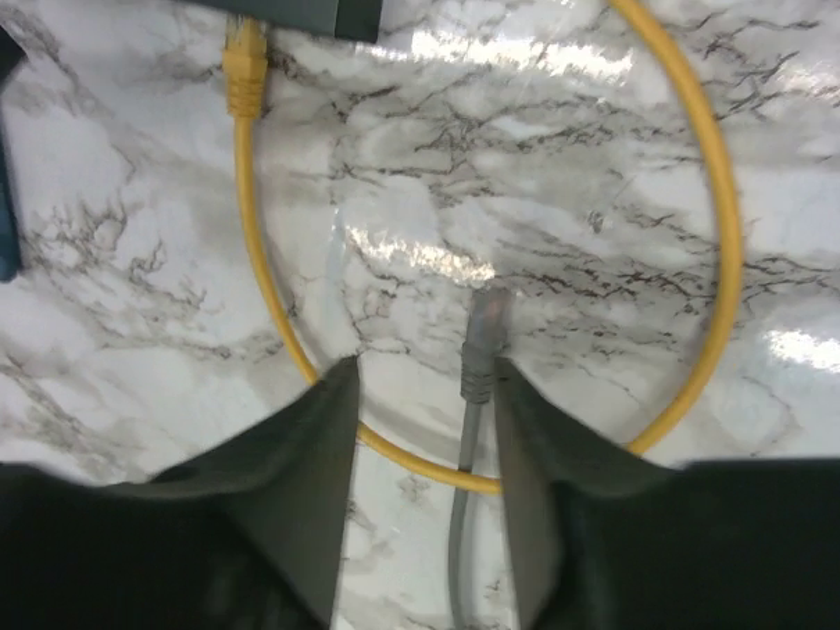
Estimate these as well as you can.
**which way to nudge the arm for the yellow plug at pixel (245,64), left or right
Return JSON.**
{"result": "left"}

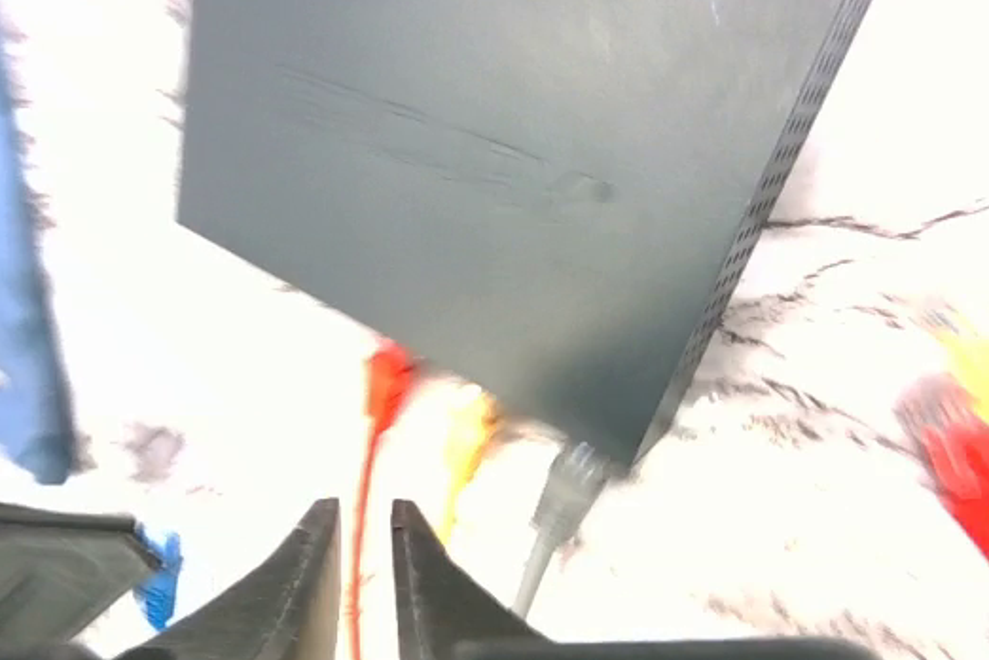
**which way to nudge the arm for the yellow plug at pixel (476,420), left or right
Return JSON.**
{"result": "right"}

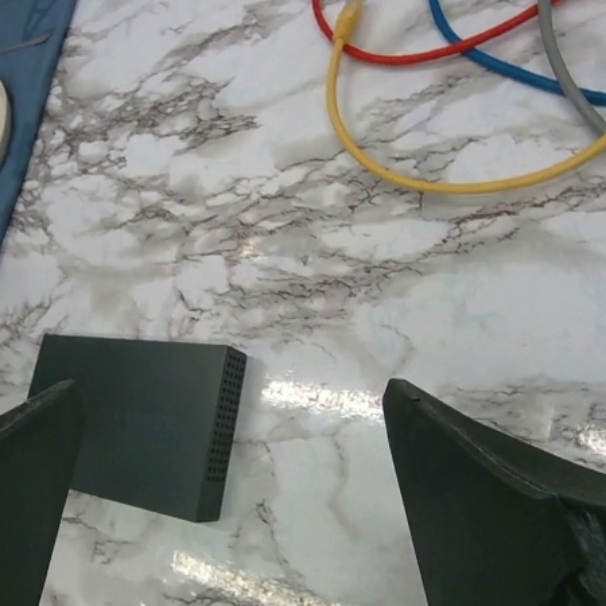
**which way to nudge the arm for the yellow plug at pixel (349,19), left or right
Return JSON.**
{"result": "right"}

